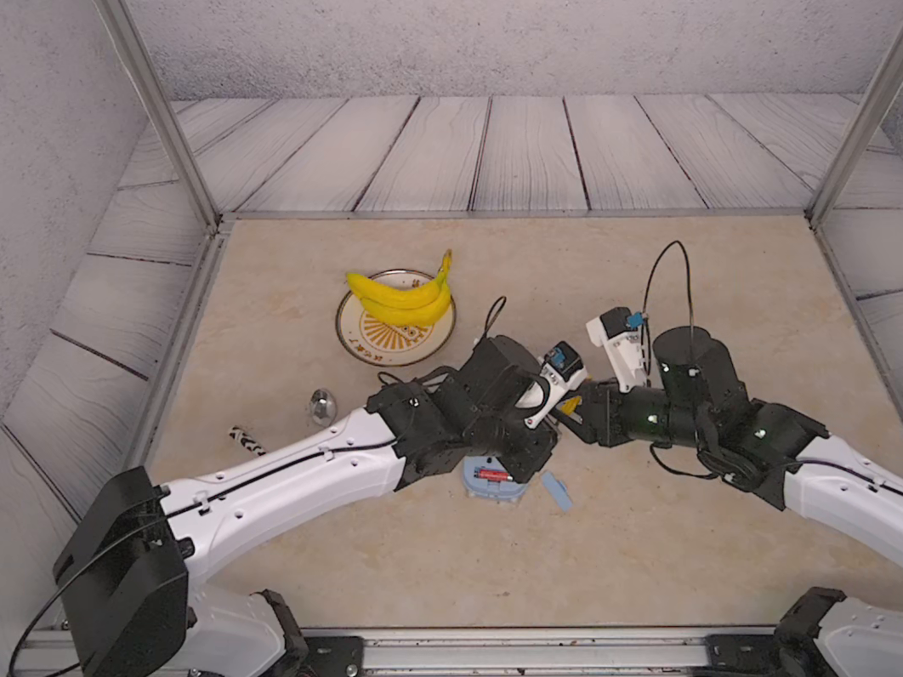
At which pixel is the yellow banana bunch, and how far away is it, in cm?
(414, 305), 104.1 cm
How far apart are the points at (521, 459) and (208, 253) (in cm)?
81.6
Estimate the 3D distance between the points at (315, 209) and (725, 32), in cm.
80.2
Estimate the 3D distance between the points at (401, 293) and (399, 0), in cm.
44.9
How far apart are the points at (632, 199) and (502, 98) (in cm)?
34.6
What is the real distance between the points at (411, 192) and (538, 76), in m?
0.339
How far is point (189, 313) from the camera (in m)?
1.134
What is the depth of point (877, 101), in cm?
105.7
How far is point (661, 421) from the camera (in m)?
0.656
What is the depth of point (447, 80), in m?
1.058
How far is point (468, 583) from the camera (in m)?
0.814
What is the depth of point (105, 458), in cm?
93.3
